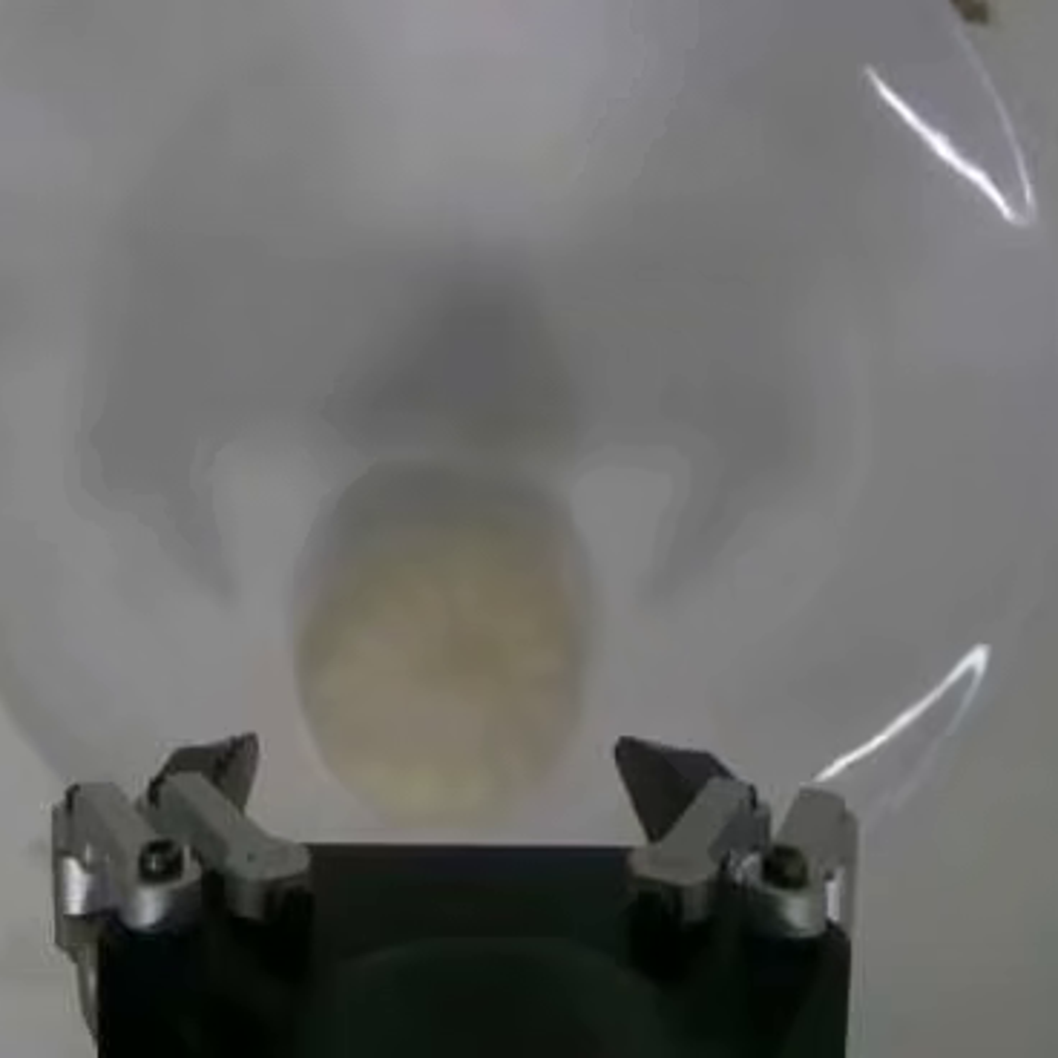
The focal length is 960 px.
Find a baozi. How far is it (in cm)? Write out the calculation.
Position in the image: (444, 633)
Edges: (296, 633), (585, 662)
Span in the image = √((585 - 296)² + (662 - 633)²) = 290 px
Actual span ≈ 8.5 cm
Depth = focal length × actual span / span in the image = 960 × 8.5 / 290 = 28.1 cm
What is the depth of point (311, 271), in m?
0.27
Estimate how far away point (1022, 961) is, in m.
0.30
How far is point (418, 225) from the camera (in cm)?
27.0
